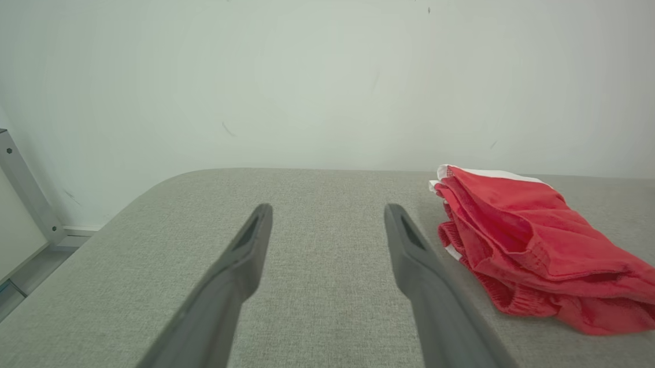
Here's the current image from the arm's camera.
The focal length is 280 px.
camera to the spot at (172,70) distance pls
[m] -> The spot at (172,70) sits about 0.523 metres away.
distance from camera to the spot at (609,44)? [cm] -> It's roughly 48.6 centimetres from the lens.
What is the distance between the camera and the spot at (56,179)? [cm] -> About 64.3 centimetres.
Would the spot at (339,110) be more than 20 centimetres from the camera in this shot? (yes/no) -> Yes.
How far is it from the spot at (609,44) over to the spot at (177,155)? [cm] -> I'd say 86.6 centimetres.
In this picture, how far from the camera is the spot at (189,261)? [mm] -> 263 millimetres from the camera.
